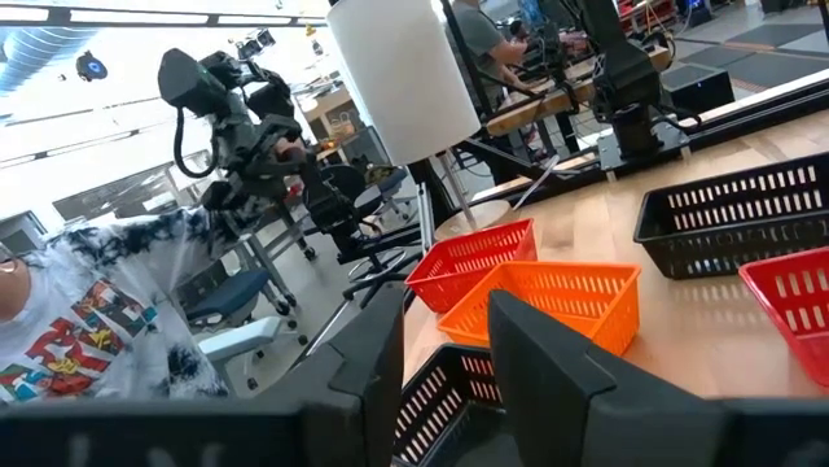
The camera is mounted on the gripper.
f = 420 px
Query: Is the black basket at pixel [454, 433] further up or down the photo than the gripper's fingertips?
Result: Down.
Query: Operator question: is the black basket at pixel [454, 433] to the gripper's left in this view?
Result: No.
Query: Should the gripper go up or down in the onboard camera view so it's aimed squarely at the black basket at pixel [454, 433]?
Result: down
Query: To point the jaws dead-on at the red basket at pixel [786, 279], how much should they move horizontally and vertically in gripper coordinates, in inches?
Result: right 8.7, down 2.5
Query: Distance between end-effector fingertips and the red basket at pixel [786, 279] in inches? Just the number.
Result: 10.5
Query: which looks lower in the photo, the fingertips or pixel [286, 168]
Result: The fingertips.
